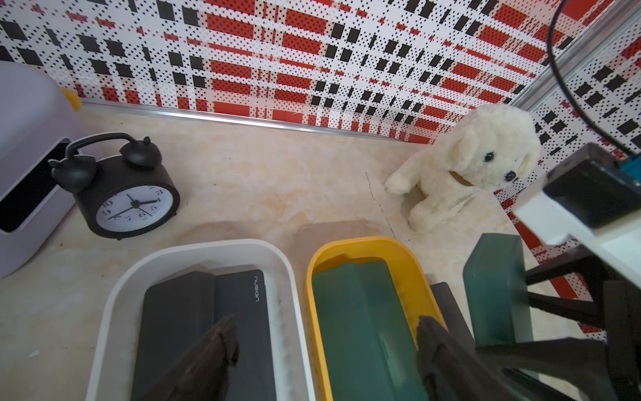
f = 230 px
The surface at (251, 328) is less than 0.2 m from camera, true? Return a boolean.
false
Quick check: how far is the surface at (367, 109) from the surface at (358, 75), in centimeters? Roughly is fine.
About 9 cm, straight-line.
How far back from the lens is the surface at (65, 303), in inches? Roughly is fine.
Looks like 9 in.
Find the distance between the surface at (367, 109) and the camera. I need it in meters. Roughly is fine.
I'd say 0.55 m.
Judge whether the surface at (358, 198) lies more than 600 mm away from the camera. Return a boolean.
false
